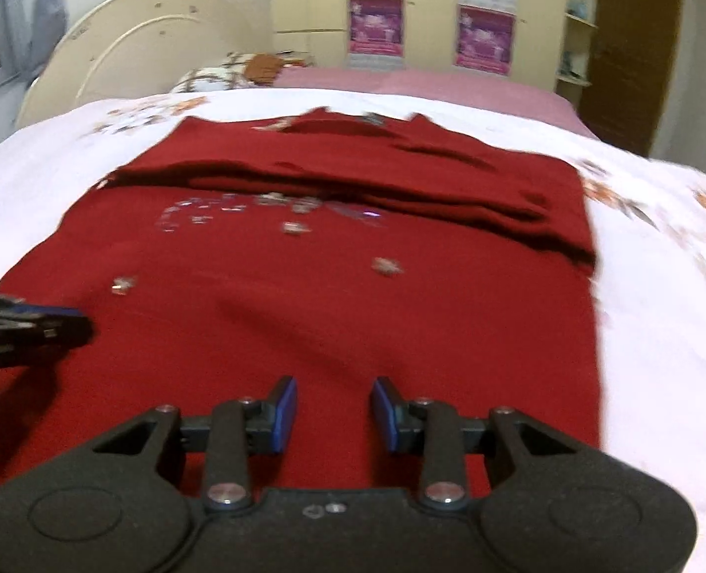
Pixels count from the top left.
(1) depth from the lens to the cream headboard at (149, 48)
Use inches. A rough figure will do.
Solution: 49 inches.
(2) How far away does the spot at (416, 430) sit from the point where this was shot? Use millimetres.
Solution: 96 millimetres.
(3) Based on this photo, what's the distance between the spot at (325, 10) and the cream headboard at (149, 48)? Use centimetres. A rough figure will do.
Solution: 140 centimetres.
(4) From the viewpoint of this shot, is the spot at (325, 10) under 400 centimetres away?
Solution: Yes.
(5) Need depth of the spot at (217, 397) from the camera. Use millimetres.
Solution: 155 millimetres.
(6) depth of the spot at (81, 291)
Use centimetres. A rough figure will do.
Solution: 20 centimetres.
